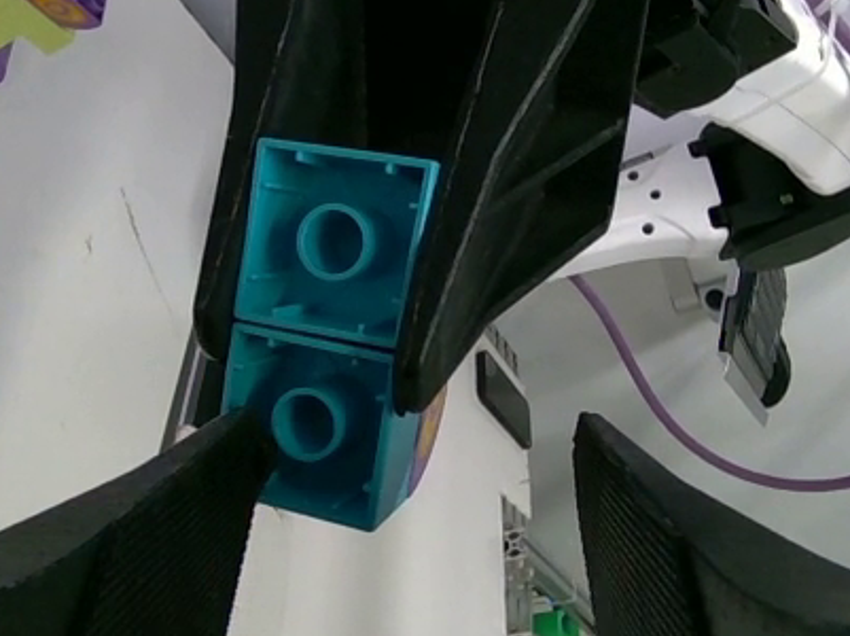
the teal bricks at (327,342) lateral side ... left
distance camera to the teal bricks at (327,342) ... 13.7 centimeters
